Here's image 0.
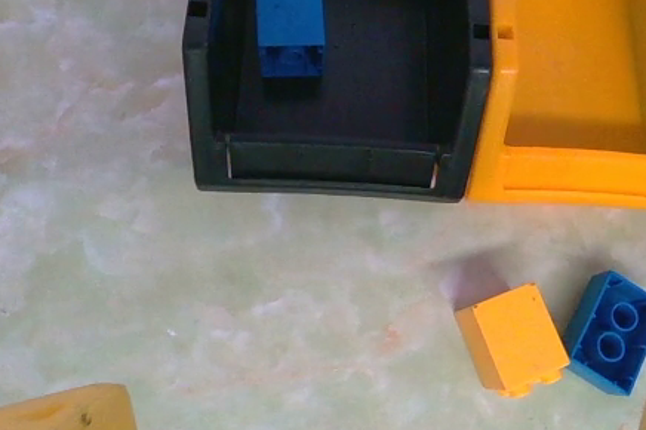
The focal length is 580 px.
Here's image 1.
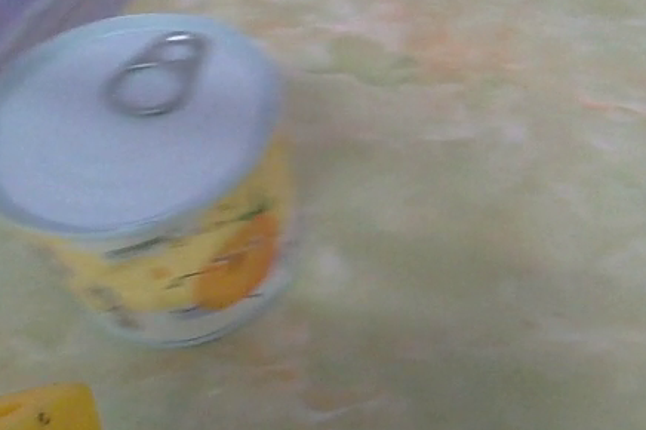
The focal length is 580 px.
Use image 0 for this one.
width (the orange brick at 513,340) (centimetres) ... 4
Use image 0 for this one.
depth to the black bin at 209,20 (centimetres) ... 22
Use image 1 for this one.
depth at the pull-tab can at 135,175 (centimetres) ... 13
